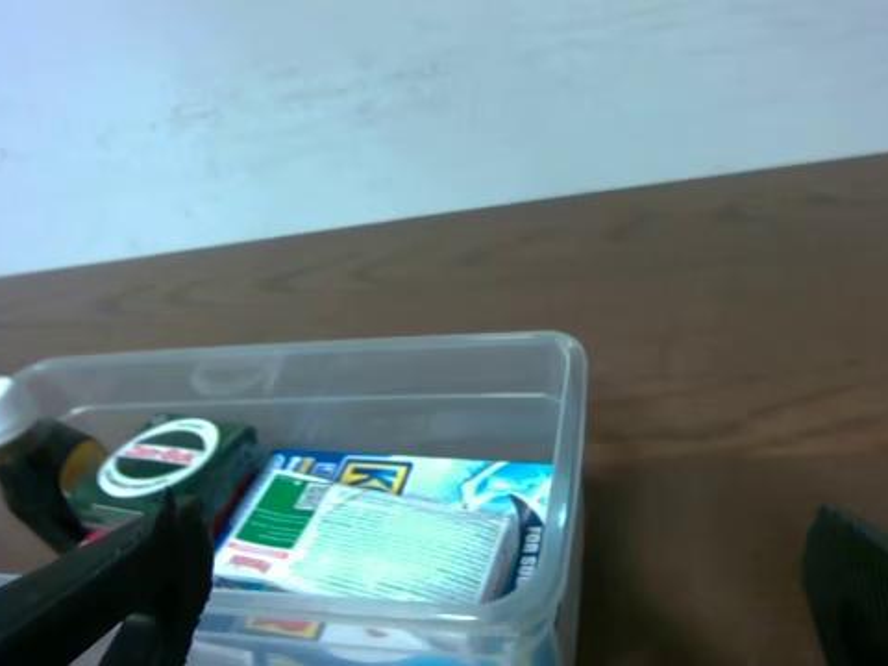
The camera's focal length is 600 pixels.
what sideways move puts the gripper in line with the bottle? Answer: 8.9 inches to the left
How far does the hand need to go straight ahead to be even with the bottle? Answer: 6.5 inches
